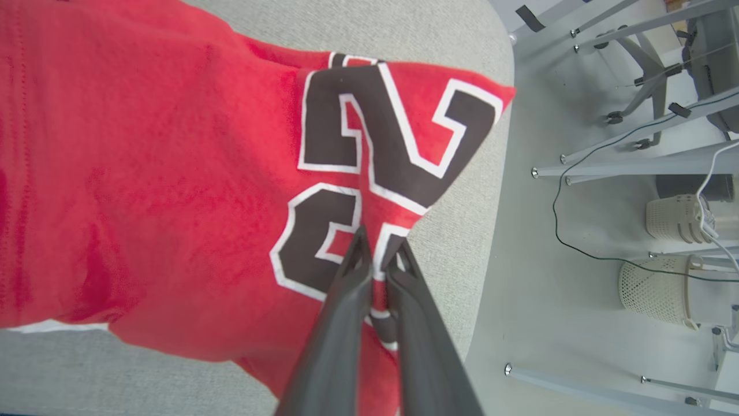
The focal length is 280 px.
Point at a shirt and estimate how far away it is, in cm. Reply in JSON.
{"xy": [174, 174], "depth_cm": 11.9}
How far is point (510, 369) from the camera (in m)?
0.921
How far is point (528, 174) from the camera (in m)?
1.078
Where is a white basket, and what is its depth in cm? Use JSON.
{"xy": [655, 286], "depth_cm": 114.4}
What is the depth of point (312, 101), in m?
0.109
